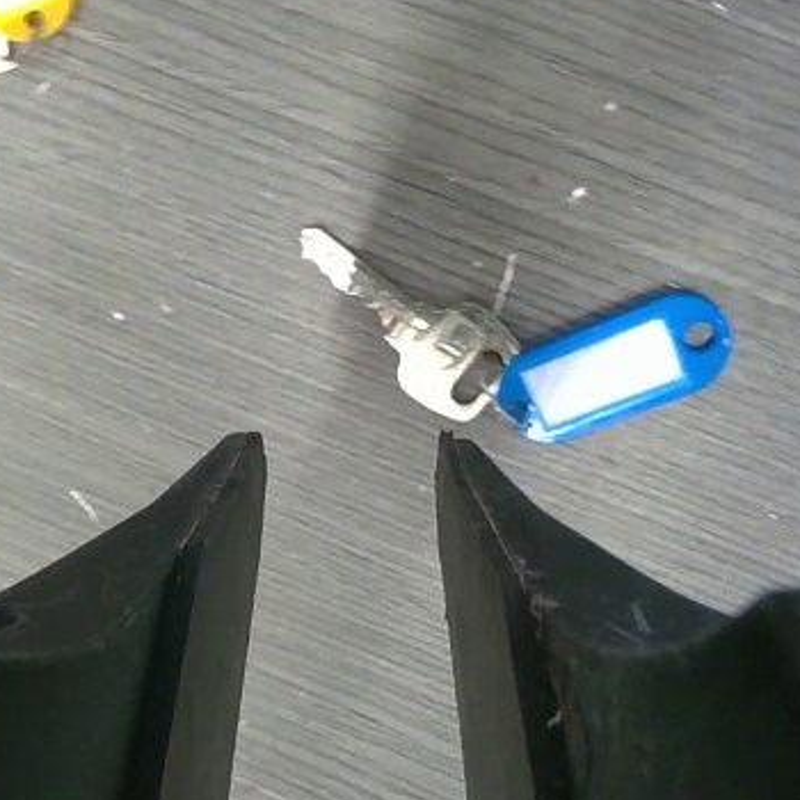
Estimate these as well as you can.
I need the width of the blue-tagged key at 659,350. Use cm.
2.0 centimeters
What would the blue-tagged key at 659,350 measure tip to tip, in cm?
4.7 centimeters
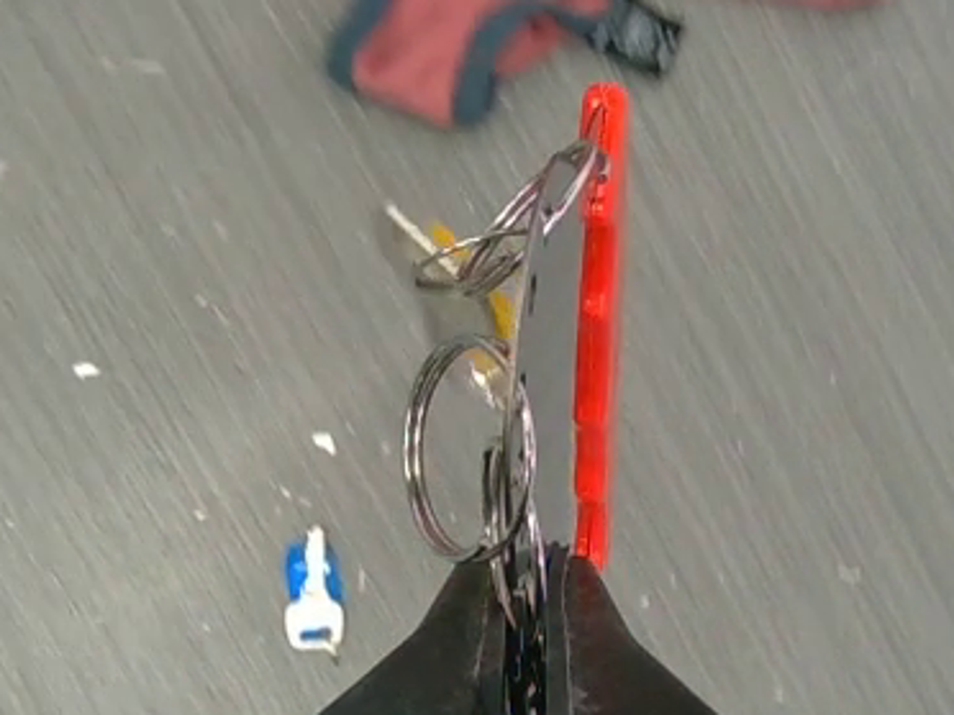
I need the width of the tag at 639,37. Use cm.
3.9 centimeters
